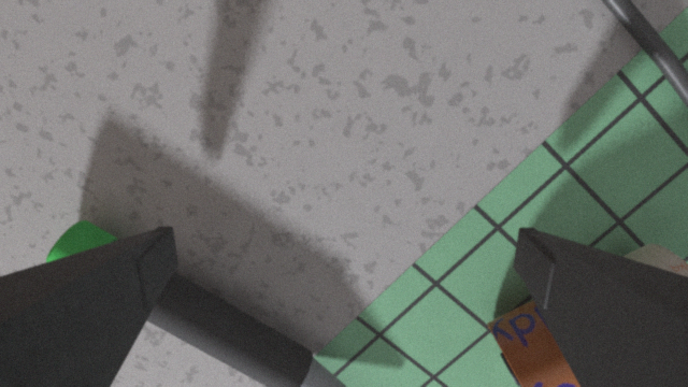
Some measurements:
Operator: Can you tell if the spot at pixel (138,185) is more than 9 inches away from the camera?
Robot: No.
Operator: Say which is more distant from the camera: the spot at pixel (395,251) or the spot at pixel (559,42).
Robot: The spot at pixel (395,251).
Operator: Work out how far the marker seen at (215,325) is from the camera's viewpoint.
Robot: 5.5 inches.
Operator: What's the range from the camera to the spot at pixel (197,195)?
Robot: 5.6 inches.
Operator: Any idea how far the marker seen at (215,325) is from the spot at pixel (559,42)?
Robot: 5.6 inches.
